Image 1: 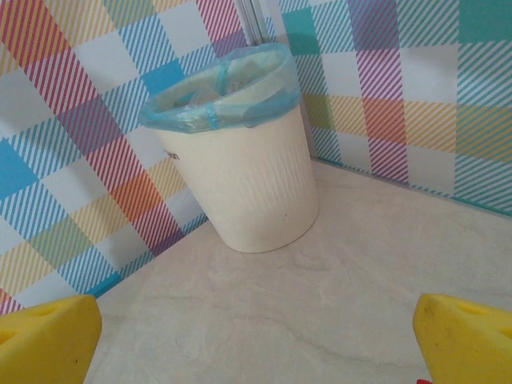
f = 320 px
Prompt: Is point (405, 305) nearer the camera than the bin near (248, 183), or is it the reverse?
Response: Point (405, 305)

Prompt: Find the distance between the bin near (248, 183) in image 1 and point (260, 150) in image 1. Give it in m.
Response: 0.058m

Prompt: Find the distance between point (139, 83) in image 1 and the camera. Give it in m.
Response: 0.629m

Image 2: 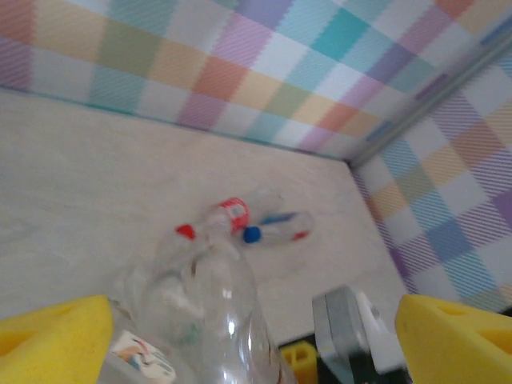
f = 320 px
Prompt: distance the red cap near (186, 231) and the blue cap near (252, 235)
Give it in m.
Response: 0.129m

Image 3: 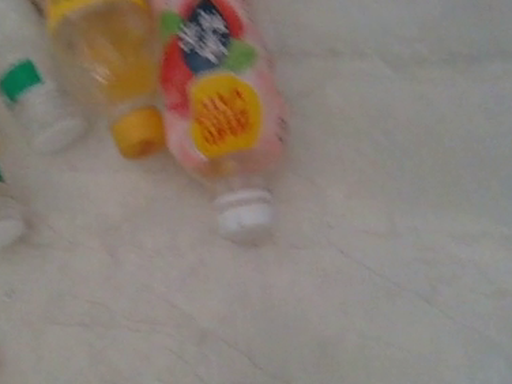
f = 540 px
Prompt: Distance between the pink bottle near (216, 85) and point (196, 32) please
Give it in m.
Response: 0.034m

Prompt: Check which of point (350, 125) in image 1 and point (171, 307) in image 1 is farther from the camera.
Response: Point (350, 125) in image 1

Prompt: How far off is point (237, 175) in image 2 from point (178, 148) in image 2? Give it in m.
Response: 0.137m

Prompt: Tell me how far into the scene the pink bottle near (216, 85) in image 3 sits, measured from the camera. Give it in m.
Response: 0.273m

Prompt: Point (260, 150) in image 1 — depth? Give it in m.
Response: 0.465m

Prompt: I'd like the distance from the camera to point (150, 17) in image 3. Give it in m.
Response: 0.317m

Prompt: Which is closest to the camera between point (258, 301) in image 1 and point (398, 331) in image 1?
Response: Point (398, 331) in image 1

